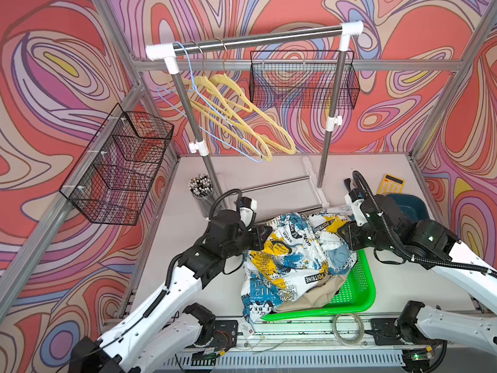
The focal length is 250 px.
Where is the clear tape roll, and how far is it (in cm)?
(336, 334), 73.2 cm
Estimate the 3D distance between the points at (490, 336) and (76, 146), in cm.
105.5
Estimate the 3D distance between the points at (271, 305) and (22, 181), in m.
0.652
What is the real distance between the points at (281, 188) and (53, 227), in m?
0.726
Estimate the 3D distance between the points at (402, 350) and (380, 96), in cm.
89.6
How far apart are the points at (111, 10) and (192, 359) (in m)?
1.077
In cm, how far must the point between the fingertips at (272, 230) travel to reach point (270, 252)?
6.7
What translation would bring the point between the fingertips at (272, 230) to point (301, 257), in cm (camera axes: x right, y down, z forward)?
8.8, 7.8, -1.5
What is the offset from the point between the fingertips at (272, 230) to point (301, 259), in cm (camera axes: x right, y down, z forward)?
9.0, 8.8, -0.3
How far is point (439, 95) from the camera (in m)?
1.026
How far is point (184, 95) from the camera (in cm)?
59.0
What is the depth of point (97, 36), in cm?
76.6
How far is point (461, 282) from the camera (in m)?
0.444
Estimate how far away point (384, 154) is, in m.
1.270
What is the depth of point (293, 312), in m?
0.723
